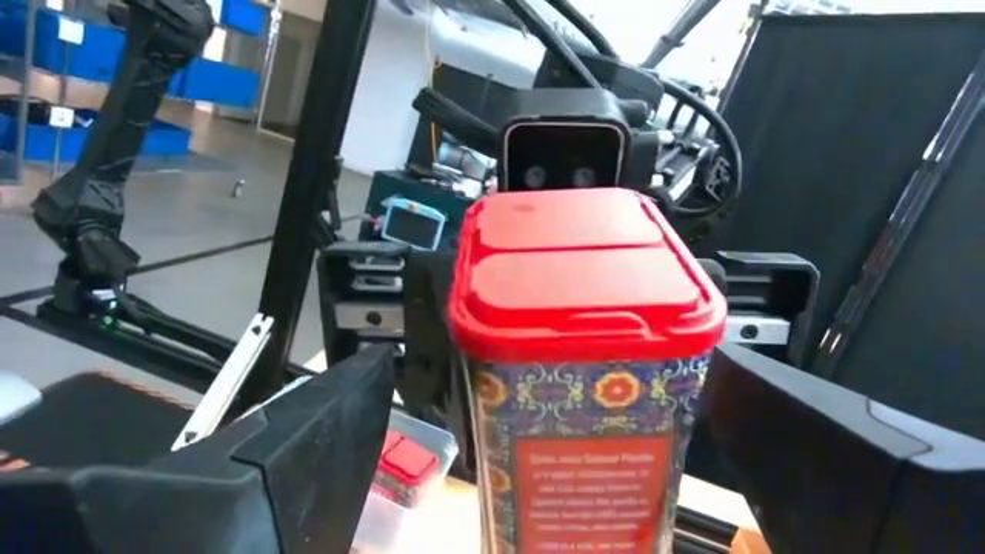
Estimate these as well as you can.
1. Am I, at my fingertips, closer than 0.08 m to the box @ <587, 302>?
yes
